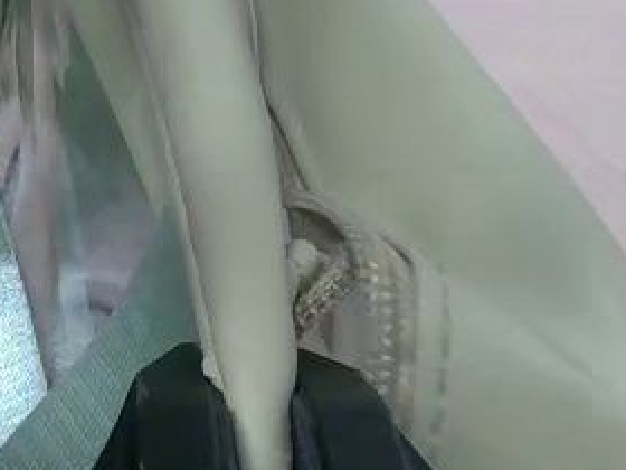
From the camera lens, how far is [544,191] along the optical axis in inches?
4.84

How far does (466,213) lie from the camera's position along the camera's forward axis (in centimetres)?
11.9

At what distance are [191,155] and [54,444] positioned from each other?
40 mm

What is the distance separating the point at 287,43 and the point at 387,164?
25 mm

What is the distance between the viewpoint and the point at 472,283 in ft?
0.366

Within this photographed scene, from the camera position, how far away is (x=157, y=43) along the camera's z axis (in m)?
0.104

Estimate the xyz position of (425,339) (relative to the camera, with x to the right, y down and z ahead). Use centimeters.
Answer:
(1.2, 1.1, 9.7)

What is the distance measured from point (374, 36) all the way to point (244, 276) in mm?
59

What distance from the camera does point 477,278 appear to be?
113 millimetres

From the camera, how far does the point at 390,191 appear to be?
0.120m

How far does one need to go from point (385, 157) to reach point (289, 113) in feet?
0.049

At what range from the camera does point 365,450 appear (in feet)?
0.242

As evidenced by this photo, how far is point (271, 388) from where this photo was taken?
3.18 inches

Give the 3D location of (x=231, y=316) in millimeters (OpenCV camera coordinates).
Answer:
(-8, 8, 84)

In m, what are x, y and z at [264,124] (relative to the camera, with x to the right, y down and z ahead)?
(-0.006, -0.012, 0.099)

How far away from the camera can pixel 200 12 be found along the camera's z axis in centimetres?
10.6
